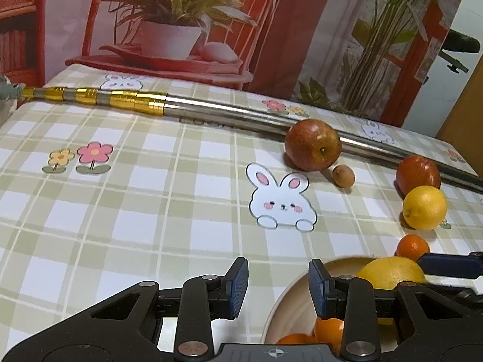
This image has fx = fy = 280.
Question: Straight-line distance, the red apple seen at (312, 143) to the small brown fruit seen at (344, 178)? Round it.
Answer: 6 cm

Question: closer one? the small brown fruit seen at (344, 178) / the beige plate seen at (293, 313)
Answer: the beige plate

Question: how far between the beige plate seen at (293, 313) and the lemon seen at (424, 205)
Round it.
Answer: 22 cm

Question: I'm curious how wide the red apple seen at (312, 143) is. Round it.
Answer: 7 cm

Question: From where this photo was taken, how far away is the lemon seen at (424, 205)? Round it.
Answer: 31 cm

